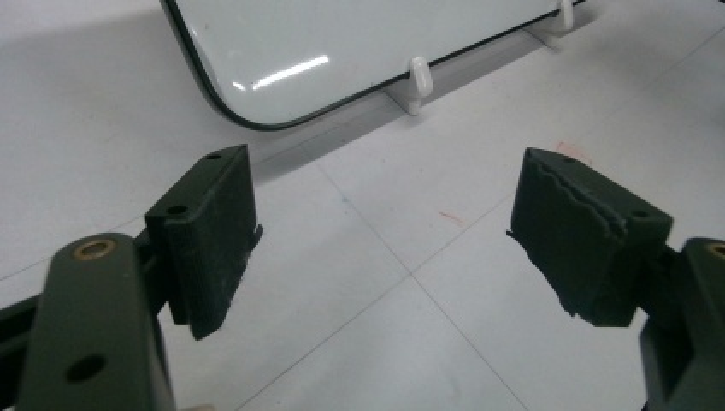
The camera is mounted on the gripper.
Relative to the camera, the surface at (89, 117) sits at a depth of 19 centimeters.
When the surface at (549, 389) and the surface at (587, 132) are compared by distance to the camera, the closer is the surface at (549, 389).
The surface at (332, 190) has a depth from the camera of 19 centimeters.
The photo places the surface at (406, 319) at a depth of 17 centimeters.
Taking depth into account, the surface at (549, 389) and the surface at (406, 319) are 7 centimeters apart.
